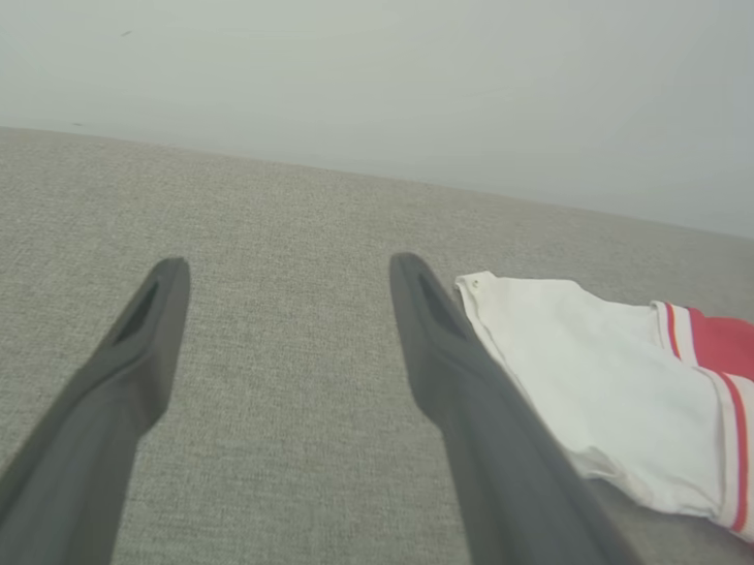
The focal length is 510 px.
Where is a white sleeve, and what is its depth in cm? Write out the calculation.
Pixel: (626, 403)
Edges: (517, 279), (720, 506)
Span in pixels = √((720 - 517)² + (506 - 279)²) = 305 px
Physical span ≈ 13.9 cm
Depth = focal length × physical span / span in pixels = 510 × 13.9 / 305 = 23.2 cm
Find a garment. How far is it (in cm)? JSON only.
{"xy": [699, 408], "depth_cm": 20.4}
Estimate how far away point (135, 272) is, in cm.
26.5
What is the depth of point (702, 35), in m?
0.500
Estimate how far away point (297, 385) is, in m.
0.220
